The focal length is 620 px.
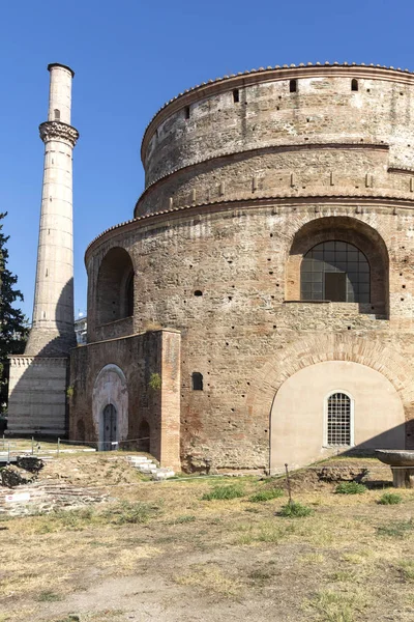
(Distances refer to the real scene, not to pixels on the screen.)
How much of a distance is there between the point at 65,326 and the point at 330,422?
14.7 metres

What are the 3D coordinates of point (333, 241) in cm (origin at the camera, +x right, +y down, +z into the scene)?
(381, -210, 1864)

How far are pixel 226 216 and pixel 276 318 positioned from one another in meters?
3.45

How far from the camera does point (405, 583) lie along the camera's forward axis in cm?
733

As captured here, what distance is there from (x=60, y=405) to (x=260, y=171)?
41.6 feet

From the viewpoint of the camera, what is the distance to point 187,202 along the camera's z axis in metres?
21.6

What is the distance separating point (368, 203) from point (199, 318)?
5.89 m

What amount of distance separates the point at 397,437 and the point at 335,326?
344 centimetres

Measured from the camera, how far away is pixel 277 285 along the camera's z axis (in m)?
17.7

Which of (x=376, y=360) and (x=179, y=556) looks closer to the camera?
(x=179, y=556)

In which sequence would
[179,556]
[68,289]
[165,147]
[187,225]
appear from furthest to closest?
[68,289] → [165,147] → [187,225] → [179,556]

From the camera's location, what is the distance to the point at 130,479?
1566 cm

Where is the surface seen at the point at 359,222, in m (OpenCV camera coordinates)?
(4.37, -2.53, 17.77)

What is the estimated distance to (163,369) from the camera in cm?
1783

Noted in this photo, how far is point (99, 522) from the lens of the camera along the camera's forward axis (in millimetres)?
11523

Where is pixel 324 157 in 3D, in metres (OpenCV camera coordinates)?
(3.77, -4.94, 19.94)

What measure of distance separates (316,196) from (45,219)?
14.7 meters

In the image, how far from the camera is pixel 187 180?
2194 cm

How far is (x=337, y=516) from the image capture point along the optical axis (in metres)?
11.0

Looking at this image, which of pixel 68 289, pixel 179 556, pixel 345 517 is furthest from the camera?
pixel 68 289

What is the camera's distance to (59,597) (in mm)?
7180

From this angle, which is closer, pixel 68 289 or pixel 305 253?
pixel 305 253

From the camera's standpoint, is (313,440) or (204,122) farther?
(204,122)
